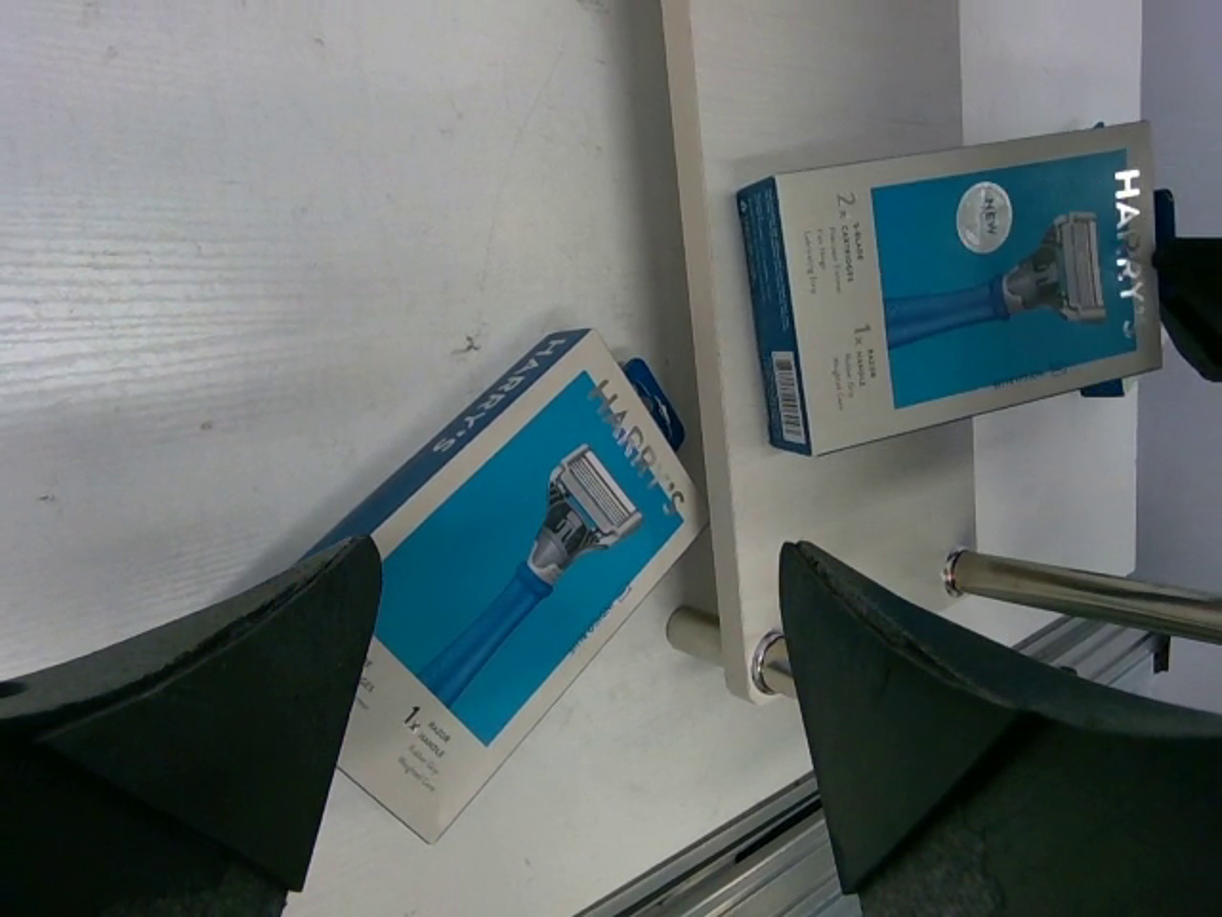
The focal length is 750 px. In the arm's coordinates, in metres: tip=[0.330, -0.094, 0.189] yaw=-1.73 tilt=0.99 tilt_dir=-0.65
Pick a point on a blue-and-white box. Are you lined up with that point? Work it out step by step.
Blue-and-white box: at (545, 511)
Where the gripper would land if lowered vertically: (339, 491)
Gap right in the picture ~ 0.073 m
Gap up in the picture ~ -0.009 m
Picture right, in the arm's axes = (cos(yaw), sin(yaw)) = (cos(-1.73), sin(-1.73)) = (-0.159, -0.987)
Picture up, in the arm's axes = (-sin(yaw), cos(yaw)) = (0.987, -0.159)
Move = gap right * picture right + gap up * picture up = 0.073 * (-0.159, -0.987) + (-0.009) * (0.987, -0.159) = (-0.020, -0.071) m
New position = tip + move = (0.330, -0.094) + (-0.020, -0.071) = (0.310, -0.165) m
Distance to move = sqrt((-0.020)**2 + (-0.071)**2) = 0.074 m
Lined up (within 0.02 m)? 0.074 >= 0.02, so no
